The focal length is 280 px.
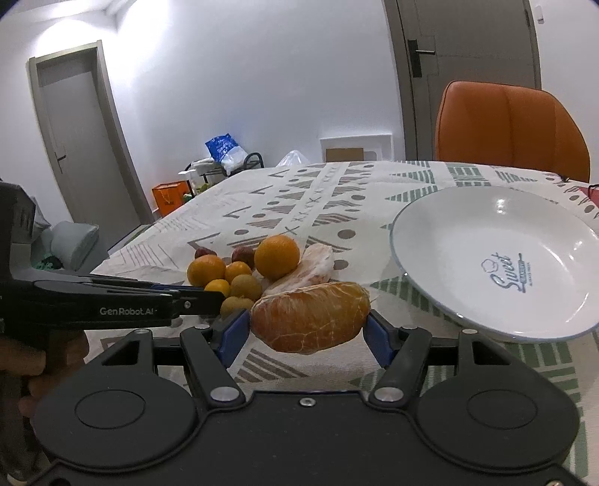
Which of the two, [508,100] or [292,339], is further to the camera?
[508,100]

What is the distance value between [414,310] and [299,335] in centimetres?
10.3

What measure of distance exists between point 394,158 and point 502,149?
3.409 ft

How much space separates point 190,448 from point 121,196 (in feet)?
9.502

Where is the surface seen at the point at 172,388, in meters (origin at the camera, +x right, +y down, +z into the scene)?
(-0.032, 0.033, 0.054)

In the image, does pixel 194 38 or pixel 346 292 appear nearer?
pixel 346 292

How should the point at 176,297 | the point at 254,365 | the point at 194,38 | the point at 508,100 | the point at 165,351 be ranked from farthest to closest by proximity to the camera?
the point at 194,38 → the point at 508,100 → the point at 254,365 → the point at 176,297 → the point at 165,351

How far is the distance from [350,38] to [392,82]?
364 millimetres

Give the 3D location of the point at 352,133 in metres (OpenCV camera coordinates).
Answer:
(0.276, -0.704, 1.608)

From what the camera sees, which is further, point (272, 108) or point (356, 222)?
point (272, 108)

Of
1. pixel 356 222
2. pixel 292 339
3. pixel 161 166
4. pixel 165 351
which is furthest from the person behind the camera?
pixel 161 166

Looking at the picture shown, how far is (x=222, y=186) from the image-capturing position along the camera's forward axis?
1.773ft

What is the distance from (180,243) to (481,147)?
26.87 inches

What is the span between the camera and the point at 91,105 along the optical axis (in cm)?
172.5

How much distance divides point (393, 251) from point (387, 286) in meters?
0.034

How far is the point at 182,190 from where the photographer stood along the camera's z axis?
7.325ft

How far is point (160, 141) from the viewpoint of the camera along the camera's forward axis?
2.181m

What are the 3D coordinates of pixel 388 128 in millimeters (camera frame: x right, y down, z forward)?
(478, -708, 1507)

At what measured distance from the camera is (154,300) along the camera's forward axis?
13.0 centimetres

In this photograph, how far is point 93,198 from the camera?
1.949 m

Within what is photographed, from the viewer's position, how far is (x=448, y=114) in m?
0.548

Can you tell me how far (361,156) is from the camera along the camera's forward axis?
162.2 cm

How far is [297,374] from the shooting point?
0.538 ft
